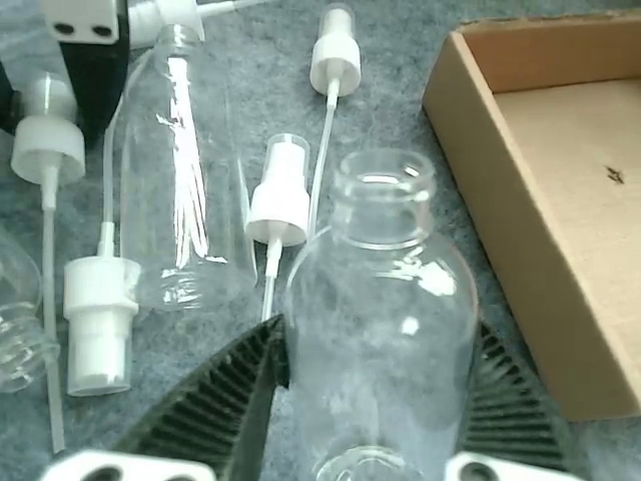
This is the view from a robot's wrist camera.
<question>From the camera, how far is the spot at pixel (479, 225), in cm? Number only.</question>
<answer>19.3</answer>
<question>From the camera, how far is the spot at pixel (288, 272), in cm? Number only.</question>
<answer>17.8</answer>
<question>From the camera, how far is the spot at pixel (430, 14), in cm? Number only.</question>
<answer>24.9</answer>
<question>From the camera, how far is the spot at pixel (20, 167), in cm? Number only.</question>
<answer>16.8</answer>
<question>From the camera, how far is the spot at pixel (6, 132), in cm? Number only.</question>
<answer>18.2</answer>
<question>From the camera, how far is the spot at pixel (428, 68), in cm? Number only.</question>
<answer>23.4</answer>
